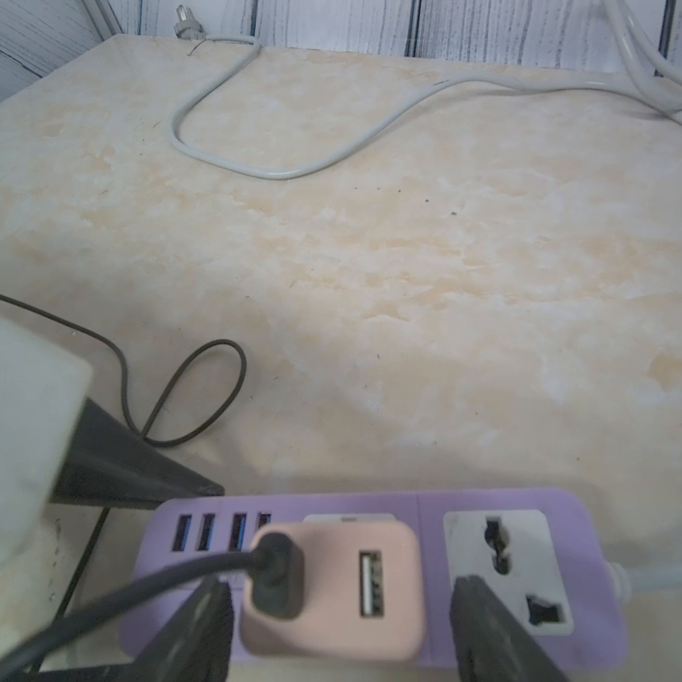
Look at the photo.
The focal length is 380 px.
When packing items in order from the camera's right side to its left side, would the gripper be packed after the power strip at (519, 536)? yes
Setting something down next to the pale pink plug adapter at (360, 619) but not between the pale pink plug adapter at (360, 619) and the power strip at (519, 536), which side of the pale pink plug adapter at (360, 619) should it go, left or right? left
Applying a synthetic depth-of-field filter focused right near the lens, which would lose less detail, the power strip at (519, 536) or the pale pink plug adapter at (360, 619)? the pale pink plug adapter
